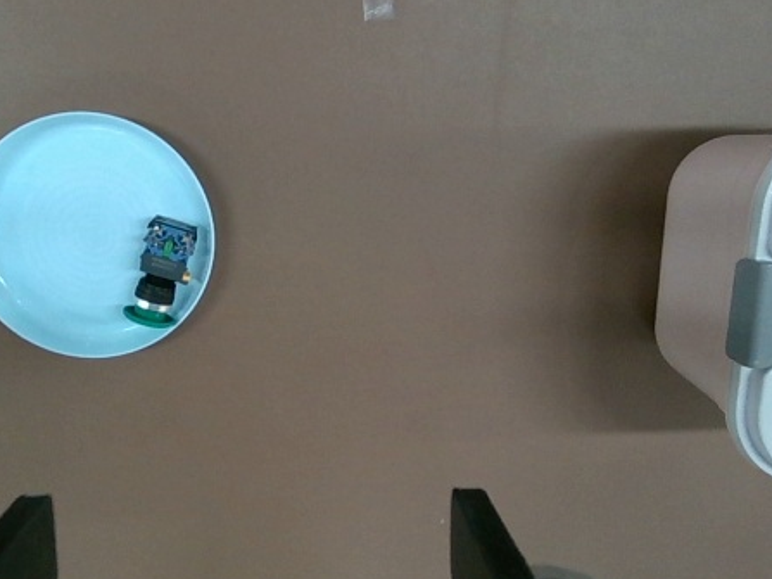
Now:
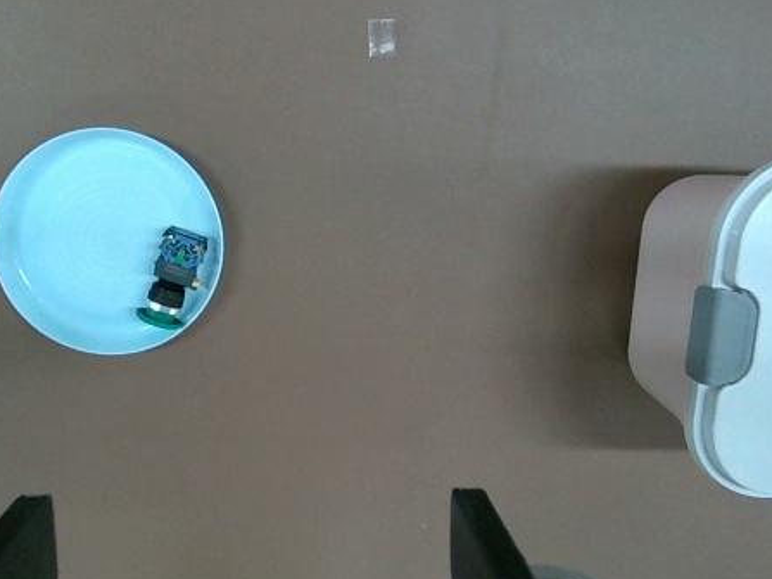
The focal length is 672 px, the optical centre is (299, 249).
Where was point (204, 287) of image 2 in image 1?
[196, 281]
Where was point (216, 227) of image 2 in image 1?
[206, 215]
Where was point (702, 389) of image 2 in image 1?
[745, 372]
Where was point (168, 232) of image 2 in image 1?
[153, 223]
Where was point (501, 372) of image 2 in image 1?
[519, 357]
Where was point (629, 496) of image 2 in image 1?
[659, 481]
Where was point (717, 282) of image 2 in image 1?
[761, 254]
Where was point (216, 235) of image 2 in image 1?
[206, 224]
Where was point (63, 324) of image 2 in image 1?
[45, 326]
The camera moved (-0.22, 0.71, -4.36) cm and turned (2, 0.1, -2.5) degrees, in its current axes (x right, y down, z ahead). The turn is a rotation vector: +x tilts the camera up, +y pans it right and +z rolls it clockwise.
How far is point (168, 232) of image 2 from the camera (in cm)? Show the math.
In image 1: (153, 223)
Lens distortion: small
Without the rotation = (153, 223) rotated by (-2, -0.1, 2.5) degrees = (153, 240)
Disparity in x = 153 - 168 = -15 px
Pixels from centre = 153 - 299 = -146 px
Depth = (focal length * move right - pixels from centre * move ahead) / disparity = (672 * (-0.22) - (-146) * (-4.36)) / (-15) = (-147.84 - 636.56) / (-15) = -784.4 / (-15) = 52.3 cm
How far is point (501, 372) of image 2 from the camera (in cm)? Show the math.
In image 1: (519, 357)
Lens distortion: small
Without the rotation = (519, 357) rotated by (-2, -0.1, 2.5) degrees = (514, 391)
Disparity in y = 391 - 372 = 19 px
Pixels from centre = 391 - 249 = 142 px
Depth = (focal length * move down - pixels from centre * move ahead) / disparity = (672 * 0.71 - 142 * (-4.36)) / 19 = (477.12 - (-619.12)) / 19 = 1096.24 / 19 = 57.7 cm
